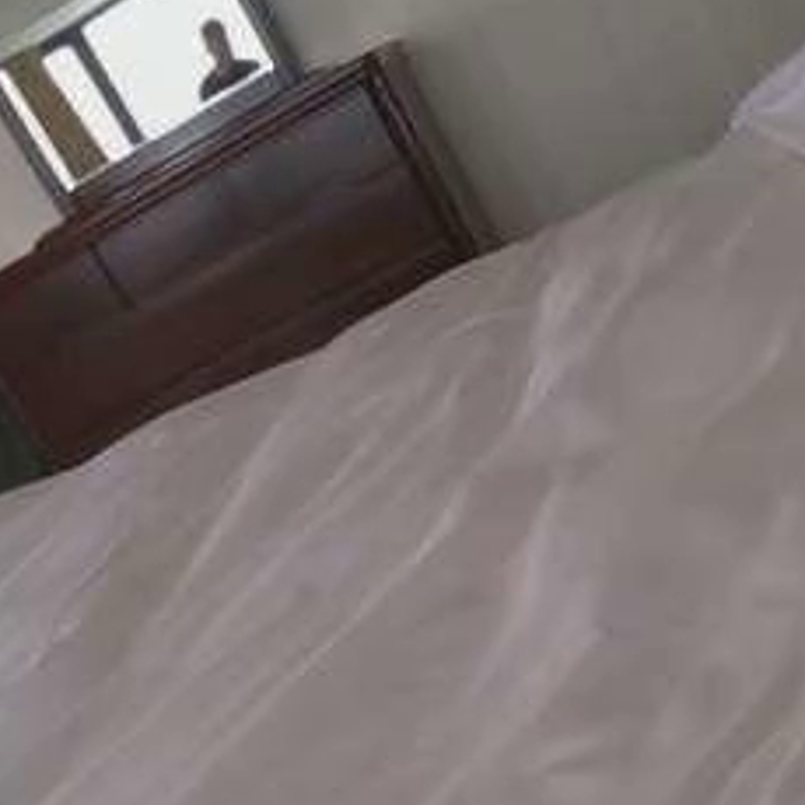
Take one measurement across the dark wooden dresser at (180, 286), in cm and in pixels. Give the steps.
Real size ≈ 115.1 cm
Opposite edges: (1, 391), (434, 140)
Size in pixels = √((434 - 1)² + (391 - 140)²) = 500 px
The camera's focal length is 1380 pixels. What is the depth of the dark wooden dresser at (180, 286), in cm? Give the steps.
Distance = focal length · real size / size in pixels = 1380 · 115.1 / 500 = 317.7 cm
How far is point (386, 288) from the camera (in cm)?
302.8
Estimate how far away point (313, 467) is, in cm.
104.5
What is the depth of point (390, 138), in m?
2.905
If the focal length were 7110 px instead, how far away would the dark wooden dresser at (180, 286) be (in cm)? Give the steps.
Distance = focal length · real size / size in pixels = 7110 · 115.1 / 500 = 1636.7 cm
